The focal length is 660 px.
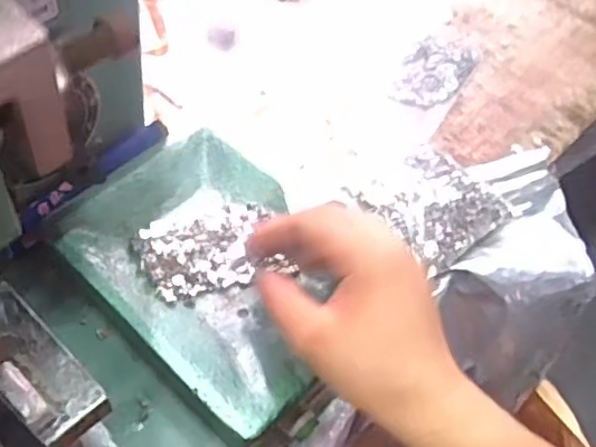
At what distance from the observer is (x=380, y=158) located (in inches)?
24.00

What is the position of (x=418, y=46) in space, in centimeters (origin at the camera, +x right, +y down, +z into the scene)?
(12.6, -18.9, 74.9)

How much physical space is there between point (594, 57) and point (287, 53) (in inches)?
16.98

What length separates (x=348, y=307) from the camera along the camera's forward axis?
1.105ft

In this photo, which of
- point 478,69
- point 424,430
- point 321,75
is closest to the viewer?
point 424,430

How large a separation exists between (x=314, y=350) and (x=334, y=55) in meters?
0.450

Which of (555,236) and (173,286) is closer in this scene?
(173,286)

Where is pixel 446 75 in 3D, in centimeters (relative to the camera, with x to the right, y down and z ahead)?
(15.2, -15.3, 73.1)

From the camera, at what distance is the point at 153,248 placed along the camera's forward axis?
43.4cm

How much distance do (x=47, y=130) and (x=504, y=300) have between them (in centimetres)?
46.4

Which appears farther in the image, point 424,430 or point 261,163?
point 261,163

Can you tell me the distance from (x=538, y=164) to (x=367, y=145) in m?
0.152

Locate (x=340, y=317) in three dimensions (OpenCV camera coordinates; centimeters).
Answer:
(2.0, 4.9, 33.7)

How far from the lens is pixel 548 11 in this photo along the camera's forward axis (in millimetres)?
917

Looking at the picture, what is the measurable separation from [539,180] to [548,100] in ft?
0.665

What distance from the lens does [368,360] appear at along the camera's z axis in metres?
0.326

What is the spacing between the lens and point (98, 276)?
0.402 meters

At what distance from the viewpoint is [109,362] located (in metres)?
0.405

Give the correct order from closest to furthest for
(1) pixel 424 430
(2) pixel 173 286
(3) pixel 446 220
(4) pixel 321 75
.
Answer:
(1) pixel 424 430, (2) pixel 173 286, (3) pixel 446 220, (4) pixel 321 75

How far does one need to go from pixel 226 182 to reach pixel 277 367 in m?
0.150

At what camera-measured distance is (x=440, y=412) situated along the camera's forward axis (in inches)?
12.90

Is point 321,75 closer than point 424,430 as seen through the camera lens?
No

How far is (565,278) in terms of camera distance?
578 mm
